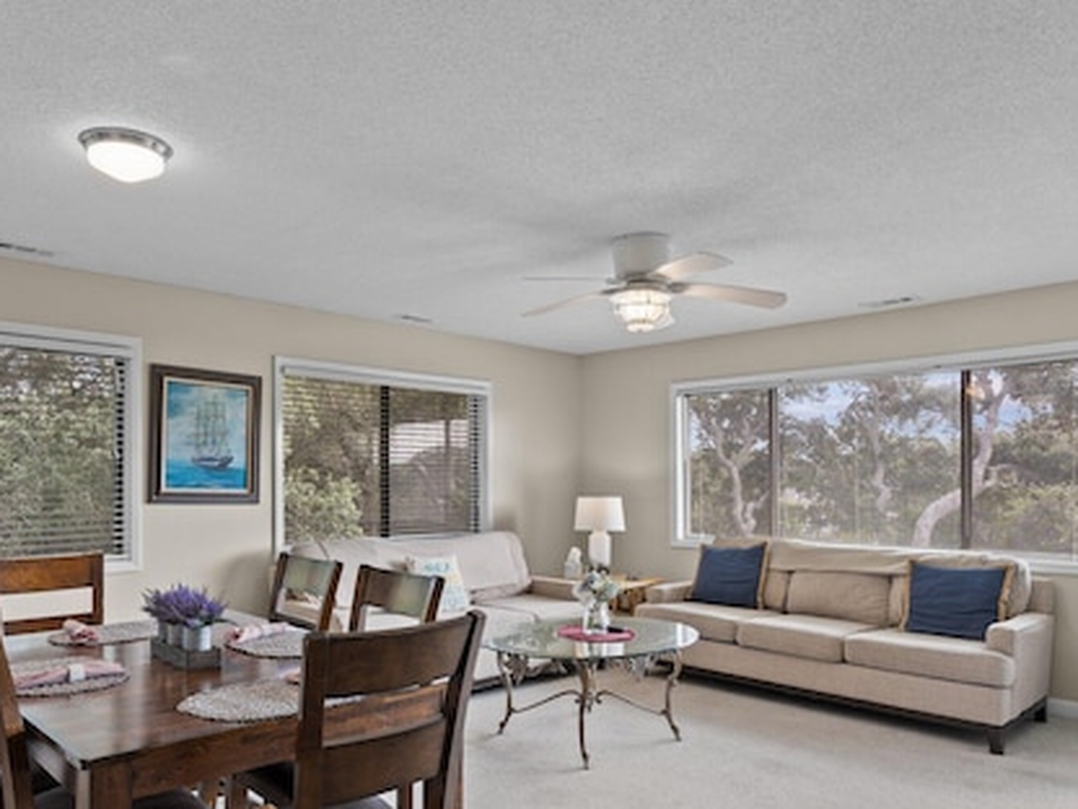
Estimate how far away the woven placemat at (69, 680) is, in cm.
212.3
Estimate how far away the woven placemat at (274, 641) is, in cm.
253.7
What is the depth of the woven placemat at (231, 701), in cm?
192.6
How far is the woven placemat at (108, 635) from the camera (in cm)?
273.2
